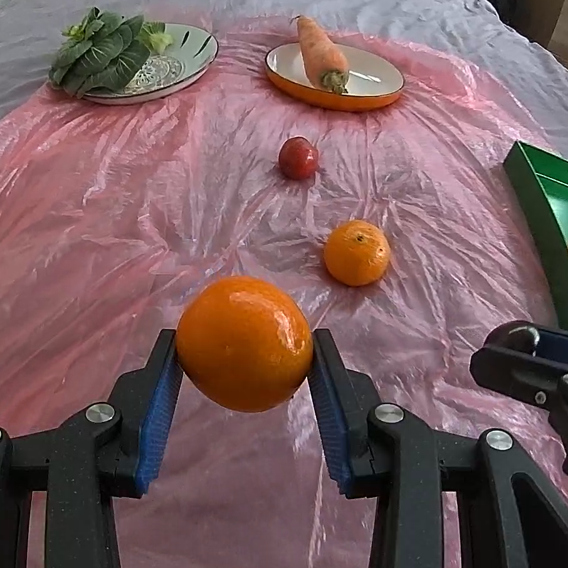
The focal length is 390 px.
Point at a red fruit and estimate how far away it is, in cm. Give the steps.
Pixel: (297, 157)
Endpoints: (298, 136), (298, 181)
Span in pixels = 181 - 136 = 45 px
Physical span ≈ 3.7 cm
Depth = focal length · physical span / span in pixels = 390 · 3.7 / 45 = 32.1 cm
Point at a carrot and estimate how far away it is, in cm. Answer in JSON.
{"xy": [321, 52], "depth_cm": 38.6}
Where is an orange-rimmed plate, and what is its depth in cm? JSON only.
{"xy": [371, 78], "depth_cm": 43.2}
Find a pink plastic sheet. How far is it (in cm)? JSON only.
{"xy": [89, 219], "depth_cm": 25.9}
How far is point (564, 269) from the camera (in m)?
0.233
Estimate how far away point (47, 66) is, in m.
0.421
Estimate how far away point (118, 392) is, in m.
0.086
